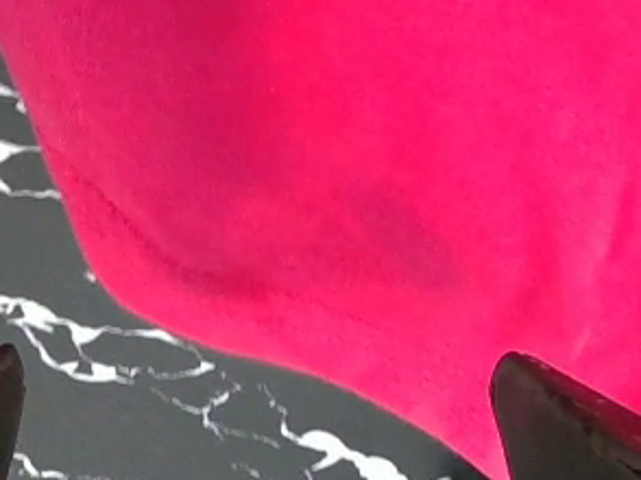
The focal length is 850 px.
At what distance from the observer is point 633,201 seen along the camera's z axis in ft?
0.494

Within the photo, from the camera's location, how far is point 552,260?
0.159 m

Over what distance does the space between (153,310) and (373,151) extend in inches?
2.31

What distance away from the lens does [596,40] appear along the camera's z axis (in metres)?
0.135

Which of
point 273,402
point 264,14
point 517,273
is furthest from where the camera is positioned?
point 273,402

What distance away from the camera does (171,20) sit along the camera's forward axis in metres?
0.138

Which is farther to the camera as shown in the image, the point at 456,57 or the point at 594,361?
the point at 594,361

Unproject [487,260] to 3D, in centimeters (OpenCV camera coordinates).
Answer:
(3.1, 0.4, 16.1)

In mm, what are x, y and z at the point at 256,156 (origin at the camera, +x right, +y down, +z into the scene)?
(-12, -15, 152)

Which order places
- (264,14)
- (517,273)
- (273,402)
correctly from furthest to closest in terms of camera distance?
(273,402) > (517,273) > (264,14)

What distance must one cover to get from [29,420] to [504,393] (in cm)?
12.5

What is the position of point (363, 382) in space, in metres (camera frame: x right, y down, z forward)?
(0.009, 0.031, 0.184)

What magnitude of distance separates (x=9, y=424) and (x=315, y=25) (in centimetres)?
8.3

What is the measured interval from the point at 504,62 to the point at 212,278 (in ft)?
0.224

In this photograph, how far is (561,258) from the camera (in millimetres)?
159

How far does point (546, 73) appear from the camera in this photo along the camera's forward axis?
13.9 cm

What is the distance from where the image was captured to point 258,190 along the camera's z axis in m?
0.156

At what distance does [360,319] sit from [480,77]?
2.17 inches

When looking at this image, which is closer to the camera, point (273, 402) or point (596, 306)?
point (596, 306)

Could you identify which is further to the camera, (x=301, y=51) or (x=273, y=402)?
(x=273, y=402)

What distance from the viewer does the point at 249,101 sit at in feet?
0.479

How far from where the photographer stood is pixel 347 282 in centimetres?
16.6
